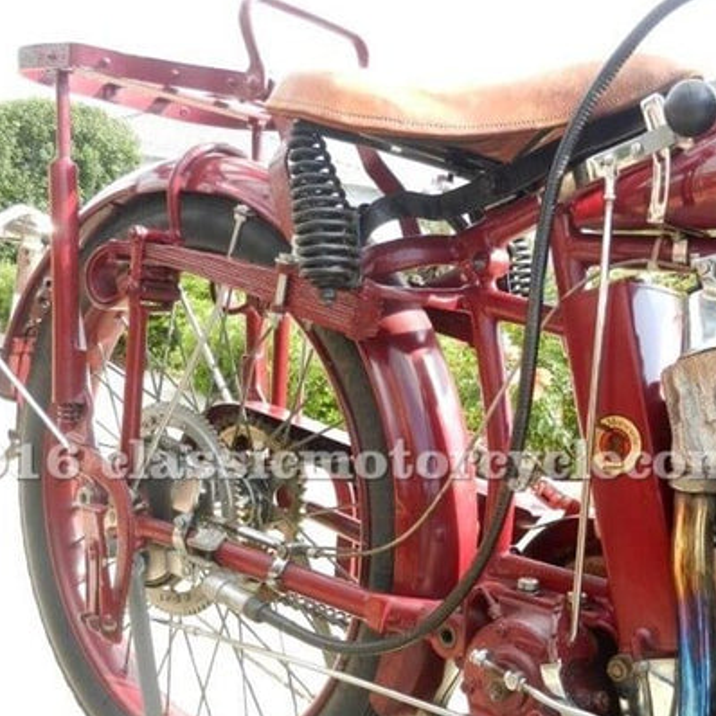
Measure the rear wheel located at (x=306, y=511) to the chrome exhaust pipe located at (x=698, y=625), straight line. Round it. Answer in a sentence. The distance separating the rear wheel located at (x=306, y=511) and the chrome exhaust pipe located at (x=698, y=625) is roughly 2 ft.
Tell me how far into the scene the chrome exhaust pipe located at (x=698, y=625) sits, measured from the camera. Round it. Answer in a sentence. The z-distance from the camera to the chrome exhaust pipe located at (x=698, y=625) is 5 ft.
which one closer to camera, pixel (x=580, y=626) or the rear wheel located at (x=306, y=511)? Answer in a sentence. Looking at pixel (x=580, y=626) and the rear wheel located at (x=306, y=511), the camera sits closer to pixel (x=580, y=626).
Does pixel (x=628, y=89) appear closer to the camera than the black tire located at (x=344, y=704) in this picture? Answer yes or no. Yes.
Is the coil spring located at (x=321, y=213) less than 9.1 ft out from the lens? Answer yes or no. Yes.
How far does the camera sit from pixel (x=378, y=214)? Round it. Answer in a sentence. Pixel (x=378, y=214) is at a depth of 5 ft.
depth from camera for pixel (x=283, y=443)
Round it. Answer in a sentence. From where the picture was taken, pixel (x=283, y=443) is about 6 ft away.
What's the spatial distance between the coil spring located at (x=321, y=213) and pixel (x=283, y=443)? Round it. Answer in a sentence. distance from the coil spring located at (x=321, y=213) to pixel (x=283, y=443) is roughly 1 ft
